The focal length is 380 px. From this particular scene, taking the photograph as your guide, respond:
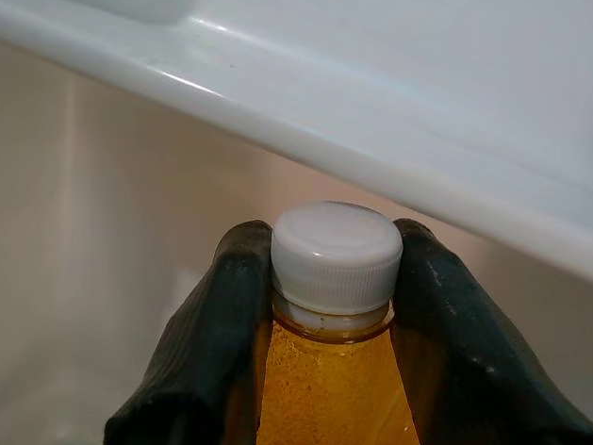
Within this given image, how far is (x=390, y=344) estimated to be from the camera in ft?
0.27

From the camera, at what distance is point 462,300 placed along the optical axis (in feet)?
0.21

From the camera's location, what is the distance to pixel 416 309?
71mm

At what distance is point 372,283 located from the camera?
7.4 cm

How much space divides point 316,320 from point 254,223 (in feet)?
0.09

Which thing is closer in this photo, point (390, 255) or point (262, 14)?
point (390, 255)

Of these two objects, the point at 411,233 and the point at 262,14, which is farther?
the point at 262,14

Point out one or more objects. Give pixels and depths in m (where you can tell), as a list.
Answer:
- shelf ledge [373,137]
- white cap [337,255]: 0.072 m

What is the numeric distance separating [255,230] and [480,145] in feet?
0.25

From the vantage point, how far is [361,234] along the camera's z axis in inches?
3.09

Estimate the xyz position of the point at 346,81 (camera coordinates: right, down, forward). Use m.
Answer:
(0.015, -0.043, 0.116)

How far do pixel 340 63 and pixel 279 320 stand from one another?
79 mm

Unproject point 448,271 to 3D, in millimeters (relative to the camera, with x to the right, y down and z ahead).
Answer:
(28, 9, 70)

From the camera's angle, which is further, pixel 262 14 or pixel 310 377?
pixel 262 14

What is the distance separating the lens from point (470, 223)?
7.4 centimetres

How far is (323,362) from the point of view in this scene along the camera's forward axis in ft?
0.26

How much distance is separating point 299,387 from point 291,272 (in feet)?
0.10

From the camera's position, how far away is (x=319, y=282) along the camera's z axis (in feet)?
0.24
